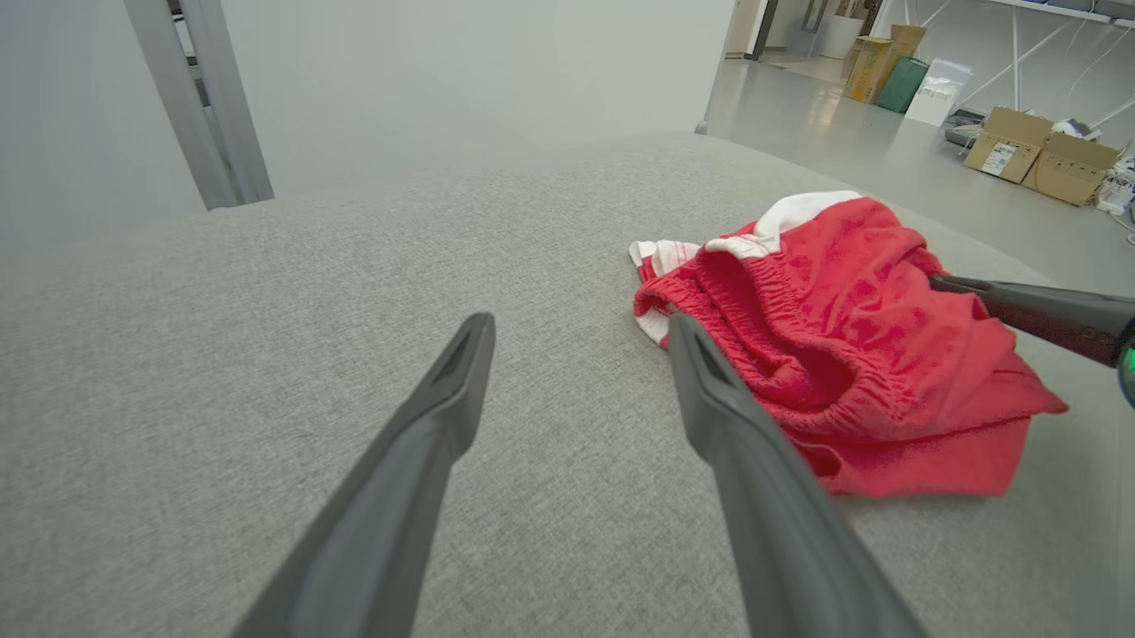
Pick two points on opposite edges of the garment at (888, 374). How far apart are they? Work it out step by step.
True size ≈ 15.6 cm
Endpoints: (725, 235), (1012, 480)
Size in pixels = √((1012 - 725)² + (480 - 235)²) = 377 px
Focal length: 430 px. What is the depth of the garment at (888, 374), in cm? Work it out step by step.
Distance from the camera = focal length × true size / size in pixels = 430 × 15.6 / 377 = 17.8 cm
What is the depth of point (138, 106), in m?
0.417
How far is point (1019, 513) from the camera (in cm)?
16.9
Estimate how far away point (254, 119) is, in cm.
49.0
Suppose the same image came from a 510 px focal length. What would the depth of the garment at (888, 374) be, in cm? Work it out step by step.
Distance from the camera = focal length × true size / size in pixels = 510 × 15.6 / 377 = 21.1 cm
